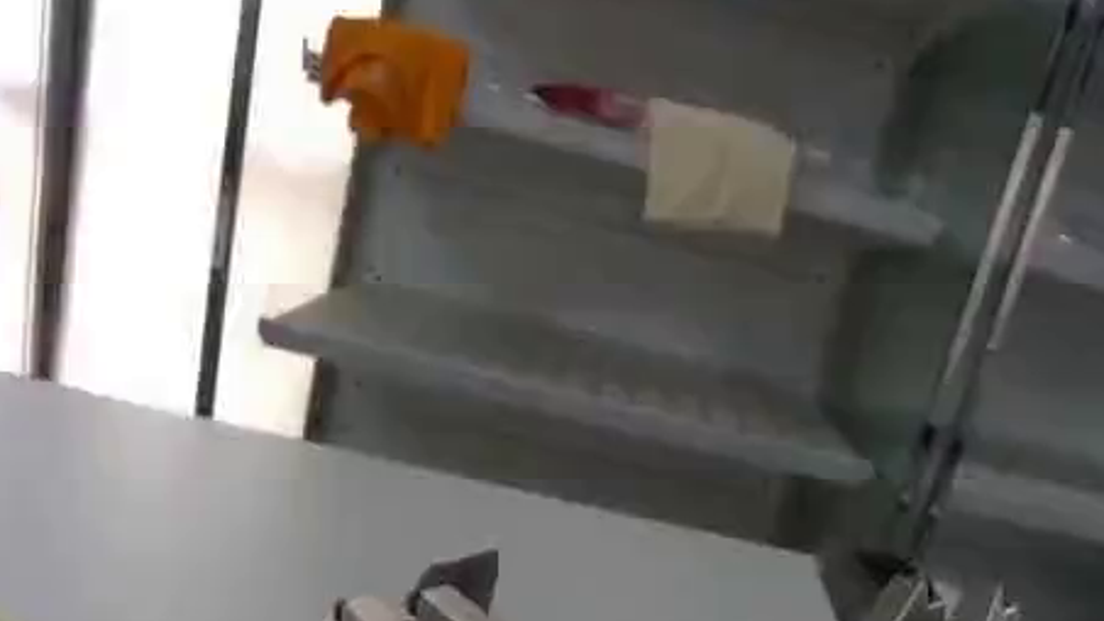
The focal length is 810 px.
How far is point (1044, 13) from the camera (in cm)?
103.0
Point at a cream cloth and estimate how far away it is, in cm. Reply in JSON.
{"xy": [719, 157], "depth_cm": 109.4}
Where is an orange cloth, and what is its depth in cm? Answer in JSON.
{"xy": [394, 67], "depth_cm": 104.7}
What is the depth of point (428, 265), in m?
1.504
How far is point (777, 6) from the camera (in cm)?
140.6
